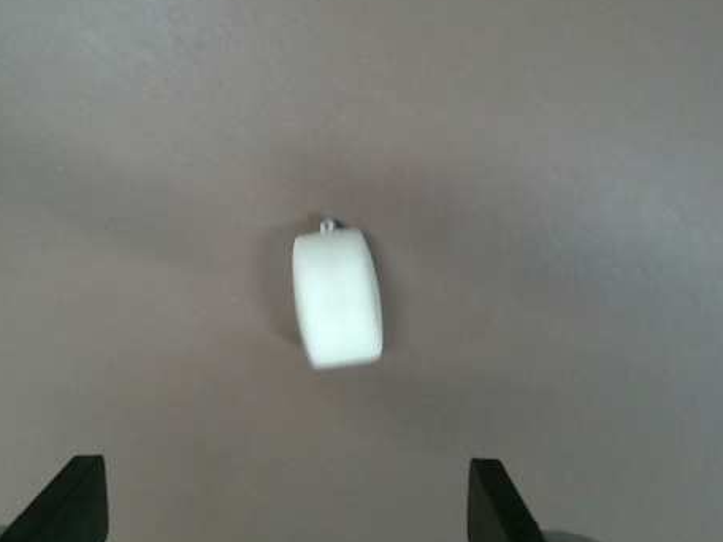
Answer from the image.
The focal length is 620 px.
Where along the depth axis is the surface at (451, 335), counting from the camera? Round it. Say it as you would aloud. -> Thirty-two centimetres
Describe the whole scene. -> A small white object with rounded edges and a little metallic piece at its top end lies on a plain grey-brown surface. Two dark gripper fingers poke in from the bottom of the view. The image is slightly blurry, with soft shadows across the surface.
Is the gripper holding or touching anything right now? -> No, the gripper's jaws are open and not holding or touching anything.
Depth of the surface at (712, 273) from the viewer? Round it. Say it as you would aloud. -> Thirty-two centimetres
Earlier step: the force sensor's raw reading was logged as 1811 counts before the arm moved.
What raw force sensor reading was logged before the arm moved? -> The logged force sensor reading was 1811 counts.
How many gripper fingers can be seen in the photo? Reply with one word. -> Two
